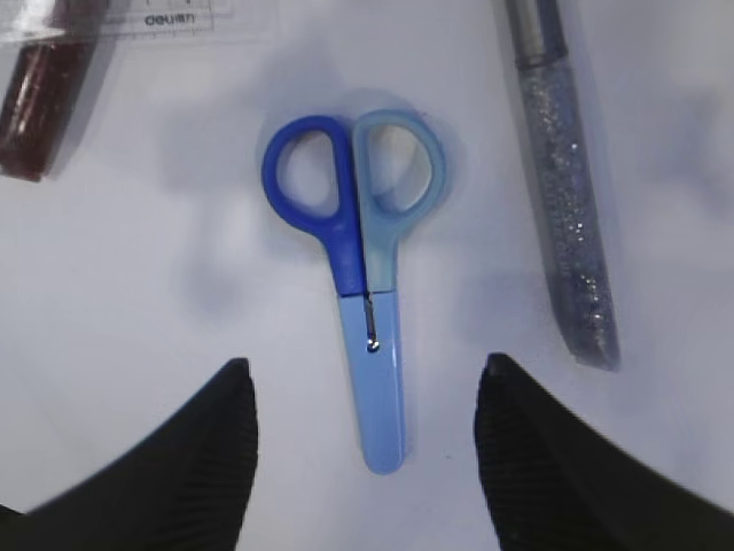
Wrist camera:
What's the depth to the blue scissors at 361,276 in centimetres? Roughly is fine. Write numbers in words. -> seventeen centimetres
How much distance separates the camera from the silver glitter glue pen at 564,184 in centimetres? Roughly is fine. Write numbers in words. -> sixteen centimetres
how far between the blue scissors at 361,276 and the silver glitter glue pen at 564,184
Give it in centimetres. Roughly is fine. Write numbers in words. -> six centimetres
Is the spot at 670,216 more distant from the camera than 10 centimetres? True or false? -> true
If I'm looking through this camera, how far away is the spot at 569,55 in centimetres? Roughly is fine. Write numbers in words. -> sixteen centimetres
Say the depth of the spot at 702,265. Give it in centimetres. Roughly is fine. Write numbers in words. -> eighteen centimetres
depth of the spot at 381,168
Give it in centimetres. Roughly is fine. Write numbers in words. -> seventeen centimetres
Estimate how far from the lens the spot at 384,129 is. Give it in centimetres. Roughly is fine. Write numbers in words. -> seventeen centimetres
